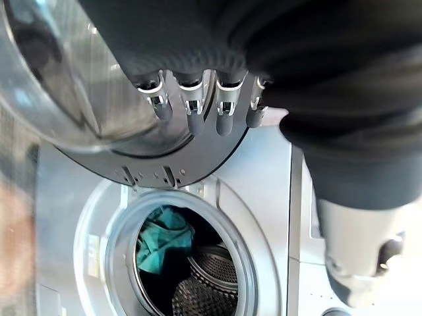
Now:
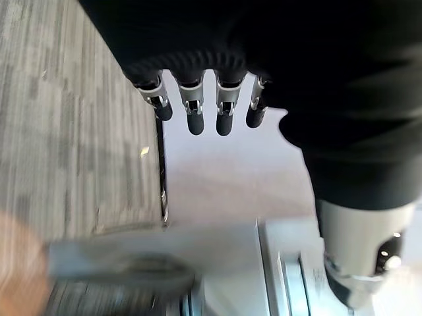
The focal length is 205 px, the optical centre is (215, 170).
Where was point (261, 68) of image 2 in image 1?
on the gripper
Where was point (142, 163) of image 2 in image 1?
hidden
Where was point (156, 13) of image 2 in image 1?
on the gripper
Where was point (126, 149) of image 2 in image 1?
hidden
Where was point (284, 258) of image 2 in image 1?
hidden
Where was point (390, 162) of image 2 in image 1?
on the gripper
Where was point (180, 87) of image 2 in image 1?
on the gripper
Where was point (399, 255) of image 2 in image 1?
on the gripper
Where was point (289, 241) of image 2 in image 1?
hidden
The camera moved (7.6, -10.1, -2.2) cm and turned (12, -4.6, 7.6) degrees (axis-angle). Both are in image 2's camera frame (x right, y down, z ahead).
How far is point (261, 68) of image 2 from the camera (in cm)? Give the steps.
Match in image 1: it moves with the camera, so can't triangulate
Estimated depth: about 6.4 cm
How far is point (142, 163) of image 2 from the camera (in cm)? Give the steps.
Match in image 1: hidden, so can't triangulate
Estimated depth: about 92.9 cm
